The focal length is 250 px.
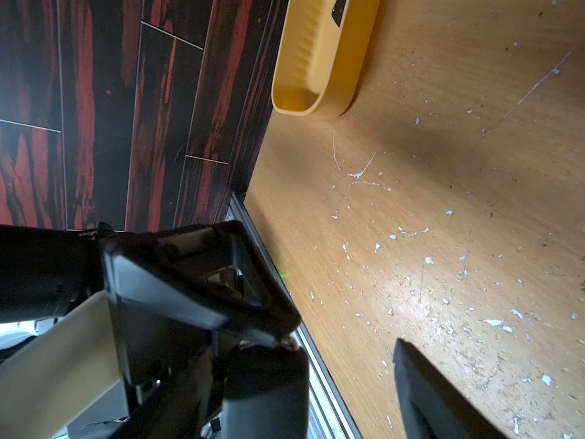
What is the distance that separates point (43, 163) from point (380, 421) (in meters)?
0.728

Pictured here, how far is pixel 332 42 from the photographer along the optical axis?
40.8cm

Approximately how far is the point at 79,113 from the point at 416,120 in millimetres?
604

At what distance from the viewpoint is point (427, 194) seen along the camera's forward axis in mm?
272

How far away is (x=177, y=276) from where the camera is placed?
0.102 metres

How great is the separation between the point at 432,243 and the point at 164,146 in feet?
1.937

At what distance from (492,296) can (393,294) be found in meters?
0.100

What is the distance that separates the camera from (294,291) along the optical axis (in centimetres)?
46.9

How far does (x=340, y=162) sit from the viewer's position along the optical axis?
38.4 centimetres

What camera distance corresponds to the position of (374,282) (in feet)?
1.059

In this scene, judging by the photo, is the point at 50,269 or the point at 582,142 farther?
the point at 582,142

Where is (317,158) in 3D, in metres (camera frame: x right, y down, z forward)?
(0.045, -0.100, 0.431)

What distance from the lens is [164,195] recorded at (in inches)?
25.73

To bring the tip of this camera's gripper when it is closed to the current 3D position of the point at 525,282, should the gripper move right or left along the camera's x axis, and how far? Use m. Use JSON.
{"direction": "right", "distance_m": 0.192}

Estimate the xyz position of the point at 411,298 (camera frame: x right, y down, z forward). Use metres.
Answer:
(0.137, 0.085, 0.280)

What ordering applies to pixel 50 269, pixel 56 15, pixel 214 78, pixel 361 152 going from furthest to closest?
pixel 214 78 > pixel 56 15 > pixel 361 152 > pixel 50 269

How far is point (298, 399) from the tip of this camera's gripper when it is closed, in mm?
13

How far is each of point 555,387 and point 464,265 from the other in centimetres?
10.1

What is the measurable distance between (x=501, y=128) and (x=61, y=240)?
34.8 centimetres

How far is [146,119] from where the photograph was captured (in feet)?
1.775

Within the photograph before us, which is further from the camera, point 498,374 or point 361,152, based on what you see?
point 361,152

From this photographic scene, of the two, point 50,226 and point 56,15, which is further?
point 50,226

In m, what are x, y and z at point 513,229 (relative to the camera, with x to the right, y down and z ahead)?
(0.192, 0.008, 0.209)

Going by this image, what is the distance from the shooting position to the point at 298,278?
0.460m

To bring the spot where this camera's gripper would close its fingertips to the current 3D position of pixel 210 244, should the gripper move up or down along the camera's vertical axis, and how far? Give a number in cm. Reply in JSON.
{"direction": "up", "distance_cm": 3.7}

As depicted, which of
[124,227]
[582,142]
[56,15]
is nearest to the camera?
[582,142]

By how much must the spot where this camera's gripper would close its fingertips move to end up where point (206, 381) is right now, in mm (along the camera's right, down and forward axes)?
(-37, 11, 5)
